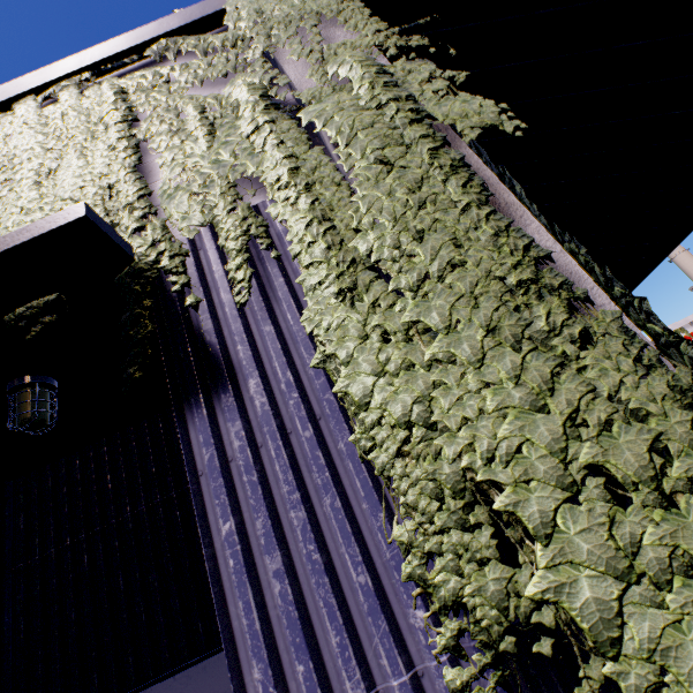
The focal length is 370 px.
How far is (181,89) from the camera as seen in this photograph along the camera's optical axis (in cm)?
330

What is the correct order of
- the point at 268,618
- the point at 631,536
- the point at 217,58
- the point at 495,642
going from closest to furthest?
1. the point at 631,536
2. the point at 495,642
3. the point at 268,618
4. the point at 217,58

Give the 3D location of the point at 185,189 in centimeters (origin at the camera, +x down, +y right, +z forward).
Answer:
(-113, -116, 265)

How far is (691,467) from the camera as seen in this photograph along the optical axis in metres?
1.23

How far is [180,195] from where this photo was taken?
264 centimetres

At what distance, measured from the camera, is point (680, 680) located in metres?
1.01

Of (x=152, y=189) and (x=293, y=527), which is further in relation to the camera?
(x=152, y=189)

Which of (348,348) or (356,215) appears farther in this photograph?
(356,215)

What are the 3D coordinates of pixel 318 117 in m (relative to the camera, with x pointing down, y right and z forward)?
(-1.49, -0.18, 2.36)

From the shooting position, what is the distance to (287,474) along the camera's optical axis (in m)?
1.80

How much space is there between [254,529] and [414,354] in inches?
43.5

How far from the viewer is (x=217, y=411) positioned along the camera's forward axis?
1996mm

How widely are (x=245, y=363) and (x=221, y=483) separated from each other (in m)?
0.63

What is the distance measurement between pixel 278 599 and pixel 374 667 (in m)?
0.45

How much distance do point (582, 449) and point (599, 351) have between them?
1.44 feet

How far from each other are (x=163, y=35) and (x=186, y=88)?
844mm

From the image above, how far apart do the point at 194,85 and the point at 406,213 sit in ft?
9.02

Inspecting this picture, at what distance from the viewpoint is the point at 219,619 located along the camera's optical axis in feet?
5.27

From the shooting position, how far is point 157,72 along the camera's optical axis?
11.0 feet

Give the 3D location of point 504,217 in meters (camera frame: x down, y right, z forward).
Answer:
(-0.66, 0.81, 1.87)

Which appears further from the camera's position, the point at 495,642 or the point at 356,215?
the point at 356,215

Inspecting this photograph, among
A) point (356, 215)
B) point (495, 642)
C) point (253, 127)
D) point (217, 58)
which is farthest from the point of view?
point (217, 58)

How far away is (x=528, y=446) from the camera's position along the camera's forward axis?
54.0 inches
